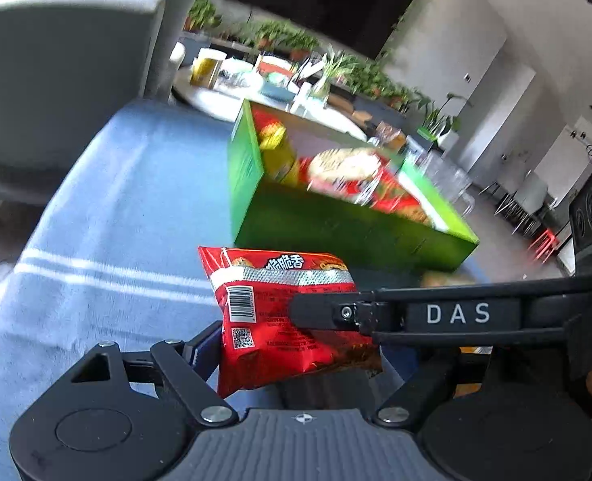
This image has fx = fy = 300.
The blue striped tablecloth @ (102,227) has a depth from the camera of 18.9 cm.
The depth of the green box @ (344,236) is 25.4 cm.
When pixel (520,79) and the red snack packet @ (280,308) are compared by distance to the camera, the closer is the red snack packet @ (280,308).
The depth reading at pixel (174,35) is 44.0 cm.
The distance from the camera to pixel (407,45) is 236.5 cm.
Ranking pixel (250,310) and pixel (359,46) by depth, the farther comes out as pixel (359,46).
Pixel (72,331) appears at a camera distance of 12.8 cm.
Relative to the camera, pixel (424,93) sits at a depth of 279.5 cm.
